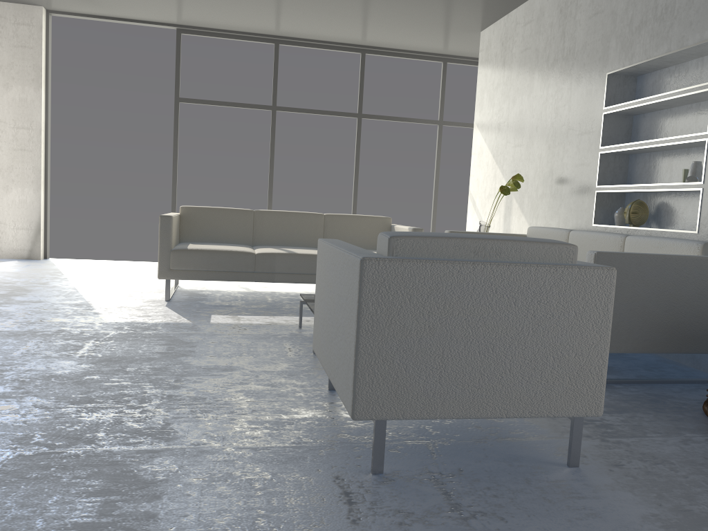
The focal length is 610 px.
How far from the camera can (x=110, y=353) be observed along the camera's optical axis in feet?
9.09

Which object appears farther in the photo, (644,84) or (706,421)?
(644,84)

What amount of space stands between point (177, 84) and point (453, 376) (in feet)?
18.7

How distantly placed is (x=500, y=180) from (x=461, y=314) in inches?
159

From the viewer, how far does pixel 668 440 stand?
207 cm

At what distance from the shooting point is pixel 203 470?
1.64 m

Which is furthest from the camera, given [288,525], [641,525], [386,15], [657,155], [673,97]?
[386,15]

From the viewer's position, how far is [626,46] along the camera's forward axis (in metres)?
3.77

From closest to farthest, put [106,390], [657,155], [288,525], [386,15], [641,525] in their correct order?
[288,525] < [641,525] < [106,390] < [657,155] < [386,15]

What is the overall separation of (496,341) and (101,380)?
1543mm

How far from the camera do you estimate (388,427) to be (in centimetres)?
204

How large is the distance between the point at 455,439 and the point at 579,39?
11.2 ft

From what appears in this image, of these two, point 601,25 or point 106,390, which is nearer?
point 106,390

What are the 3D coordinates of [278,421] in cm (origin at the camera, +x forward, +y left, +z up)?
(203, 25, -52)

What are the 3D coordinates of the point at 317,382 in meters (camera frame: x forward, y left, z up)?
(2.51, 0.15, -0.48)

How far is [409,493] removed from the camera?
61.9 inches

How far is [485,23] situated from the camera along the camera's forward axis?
5.76 metres

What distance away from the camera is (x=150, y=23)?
632 centimetres

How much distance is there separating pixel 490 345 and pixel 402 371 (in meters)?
0.26

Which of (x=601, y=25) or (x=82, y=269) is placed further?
(x=82, y=269)

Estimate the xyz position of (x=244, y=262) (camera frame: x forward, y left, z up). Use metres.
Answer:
(4.29, 0.77, 0.02)

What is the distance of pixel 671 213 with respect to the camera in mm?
3643

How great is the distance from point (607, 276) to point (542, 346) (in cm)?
27
